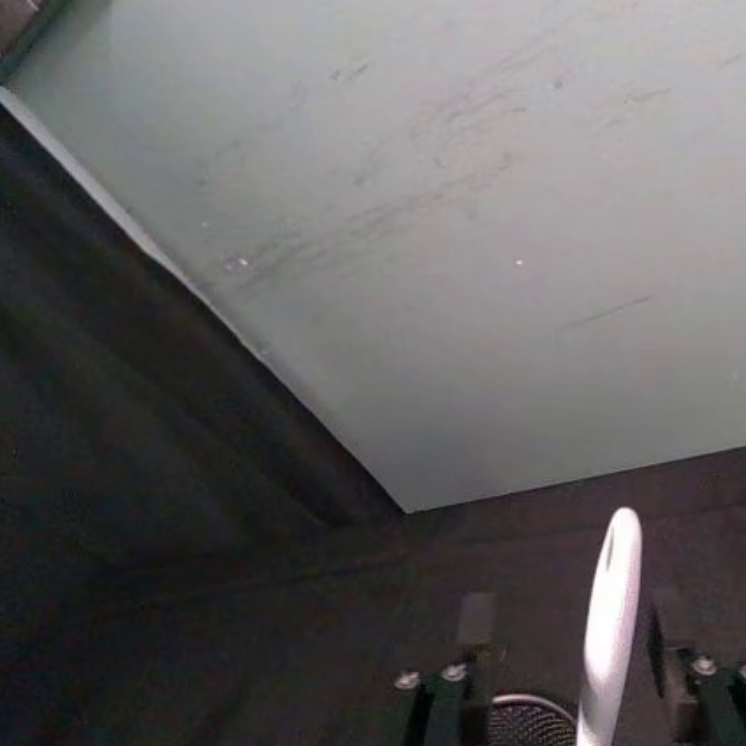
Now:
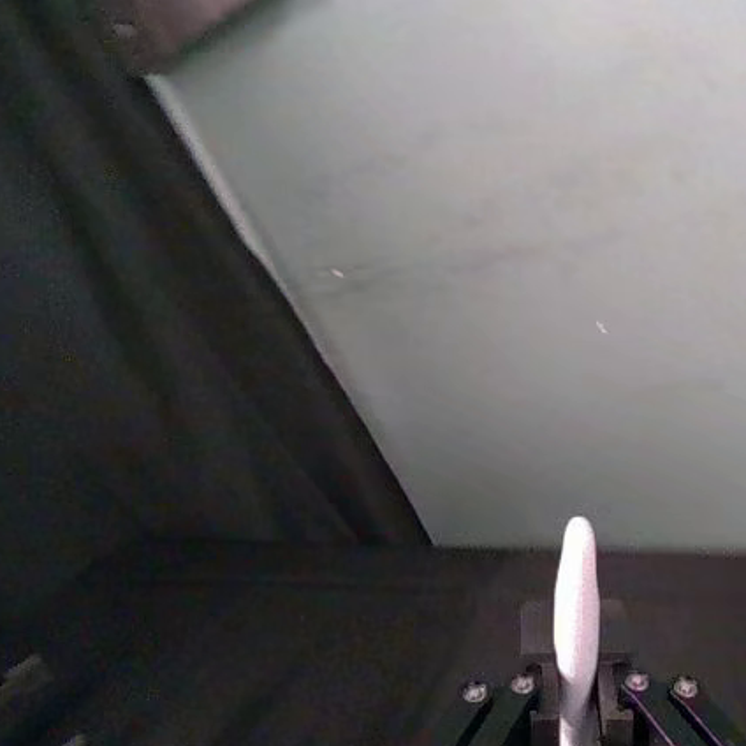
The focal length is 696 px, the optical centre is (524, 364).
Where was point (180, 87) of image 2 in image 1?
[23, 93]
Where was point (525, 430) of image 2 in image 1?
[469, 384]
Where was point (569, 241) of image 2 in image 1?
[465, 178]
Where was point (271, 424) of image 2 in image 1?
[212, 431]
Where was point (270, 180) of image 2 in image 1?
[146, 176]
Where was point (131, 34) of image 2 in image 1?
out of view
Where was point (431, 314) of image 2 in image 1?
[347, 283]
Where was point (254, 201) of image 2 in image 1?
[137, 202]
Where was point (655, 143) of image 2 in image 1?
[527, 53]
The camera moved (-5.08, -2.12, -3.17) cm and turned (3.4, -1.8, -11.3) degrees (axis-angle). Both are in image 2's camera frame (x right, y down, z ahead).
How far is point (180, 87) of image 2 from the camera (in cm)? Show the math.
Same point in image 1: (23, 93)
Lens distortion: small
Corrected for the turn = (23, 93) rotated by (-3.4, 1.8, 11.3) degrees = (122, 58)
Shift in x = 122 - 180 = -58 px
Pixels from centre = 122 - 524 = -402 px
Depth = (focal length * move right - pixels from centre * move ahead) / shift = (696 * (-5.08) - (-402) * (-3.17)) / (-58) = (-3535.68 - 1274.34) / (-58) = -4810.02 / (-58) = 82.9 cm
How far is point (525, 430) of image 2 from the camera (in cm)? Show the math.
Same point in image 1: (469, 384)
Lens distortion: small
Corrected for the turn = (469, 384) rotated by (-3.4, 1.8, 11.3) degrees = (484, 416)
Shift in x = 484 - 525 = -41 px
Pixels from centre = 484 - 524 = -40 px
Depth = (focal length * move right - pixels from centre * move ahead) / shift = (696 * (-5.08) - (-40) * (-3.17)) / (-41) = (-3535.68 - 126.8) / (-41) = -3662.48 / (-41) = 89.3 cm
